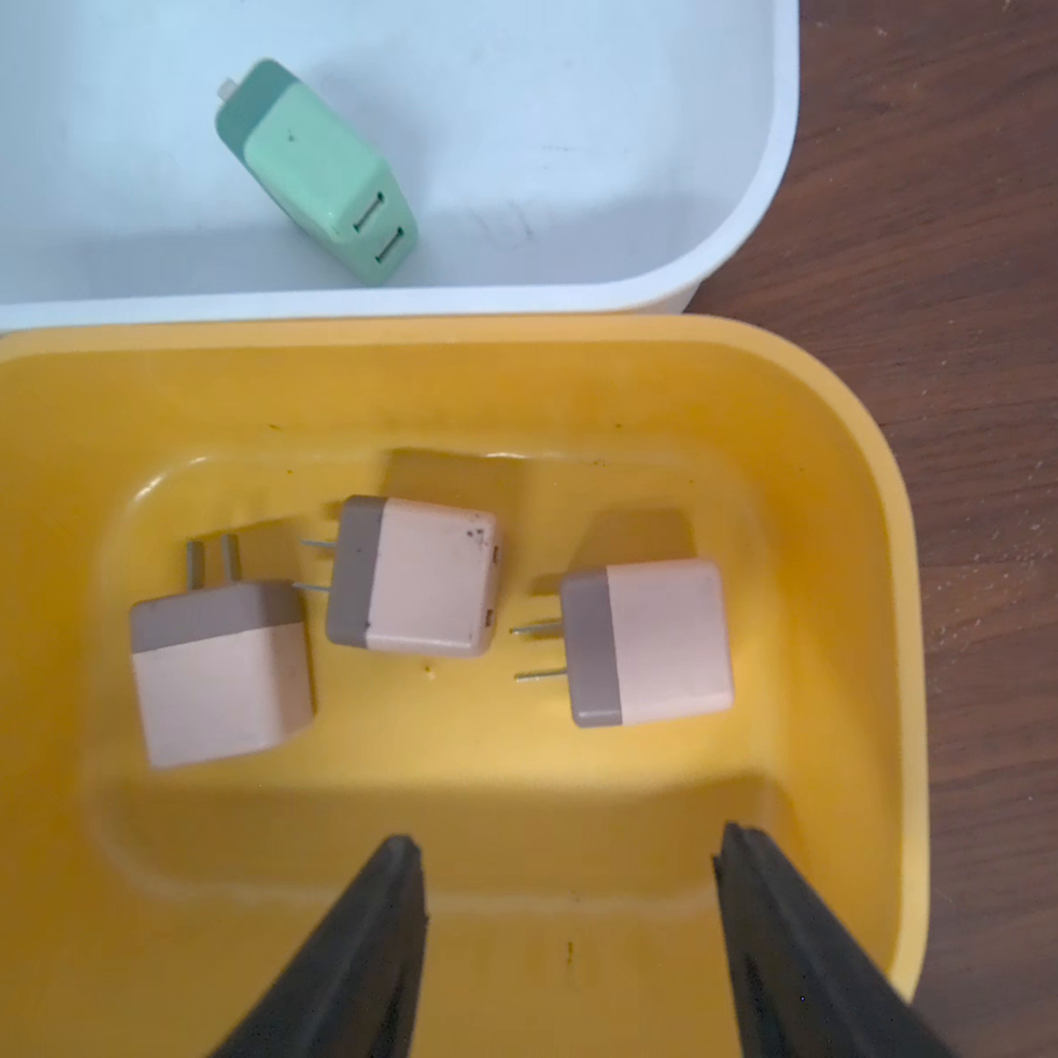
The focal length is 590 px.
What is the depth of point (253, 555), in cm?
20.2
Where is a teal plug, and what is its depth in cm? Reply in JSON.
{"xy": [316, 167], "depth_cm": 17.2}
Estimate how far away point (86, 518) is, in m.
0.192
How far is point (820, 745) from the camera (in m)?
0.165
